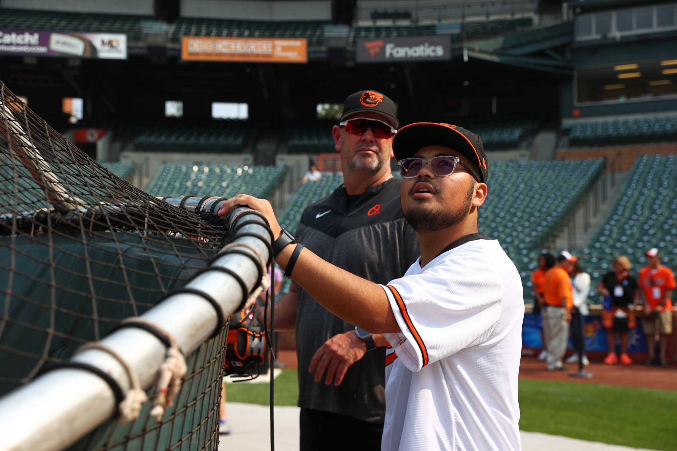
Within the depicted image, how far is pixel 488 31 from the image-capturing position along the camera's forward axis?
23750 mm

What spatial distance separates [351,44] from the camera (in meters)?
23.5

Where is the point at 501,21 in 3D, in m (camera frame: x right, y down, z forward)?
(6.35, -7.94, 24.75)

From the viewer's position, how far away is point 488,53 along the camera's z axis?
74.0 feet

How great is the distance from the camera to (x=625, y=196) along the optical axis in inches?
638

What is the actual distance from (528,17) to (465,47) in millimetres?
4822

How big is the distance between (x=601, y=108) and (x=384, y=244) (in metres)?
23.8

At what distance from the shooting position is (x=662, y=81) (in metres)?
23.2

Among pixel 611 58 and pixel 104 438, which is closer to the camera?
pixel 104 438

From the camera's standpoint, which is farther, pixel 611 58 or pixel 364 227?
pixel 611 58

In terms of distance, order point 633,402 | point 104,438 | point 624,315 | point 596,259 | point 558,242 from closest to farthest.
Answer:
point 104,438 < point 633,402 < point 624,315 < point 596,259 < point 558,242

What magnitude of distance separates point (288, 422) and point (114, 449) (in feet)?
13.6

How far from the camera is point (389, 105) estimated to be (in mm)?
2828

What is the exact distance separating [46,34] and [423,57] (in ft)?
43.0

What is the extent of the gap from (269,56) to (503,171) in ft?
31.2

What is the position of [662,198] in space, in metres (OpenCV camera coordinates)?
(7.75, -0.66, 15.25)

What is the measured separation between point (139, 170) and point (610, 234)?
16.0 metres

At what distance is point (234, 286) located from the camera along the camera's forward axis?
3.62ft

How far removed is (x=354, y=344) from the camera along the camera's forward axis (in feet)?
7.64

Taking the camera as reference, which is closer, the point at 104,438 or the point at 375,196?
the point at 104,438

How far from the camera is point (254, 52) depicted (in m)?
23.1

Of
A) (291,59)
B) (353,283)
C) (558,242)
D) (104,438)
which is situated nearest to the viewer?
(104,438)

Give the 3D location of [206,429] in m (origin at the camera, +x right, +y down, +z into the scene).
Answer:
(-0.32, 0.50, 1.57)
